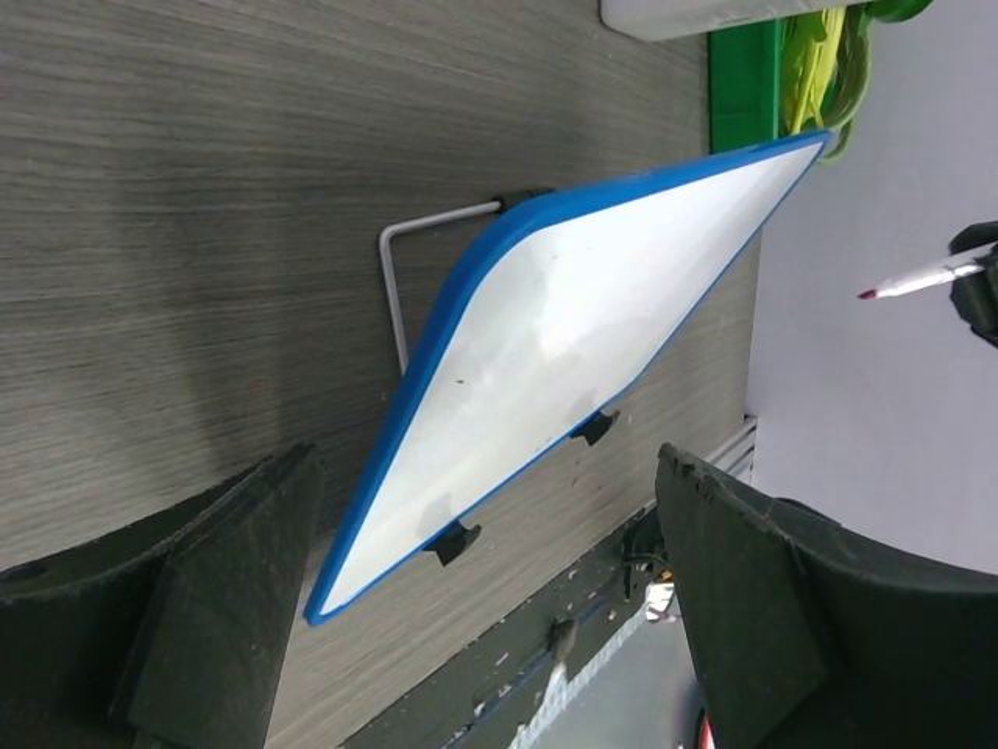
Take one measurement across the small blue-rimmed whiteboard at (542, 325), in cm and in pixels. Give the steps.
Actual size ≈ 20.7 cm
Edges: (305, 610), (675, 166)
Size in pixels = sqrt((675 - 305)^2 + (610 - 166)^2) = 578 px
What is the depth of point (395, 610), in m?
0.33
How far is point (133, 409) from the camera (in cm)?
20.6
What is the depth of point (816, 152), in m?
0.32
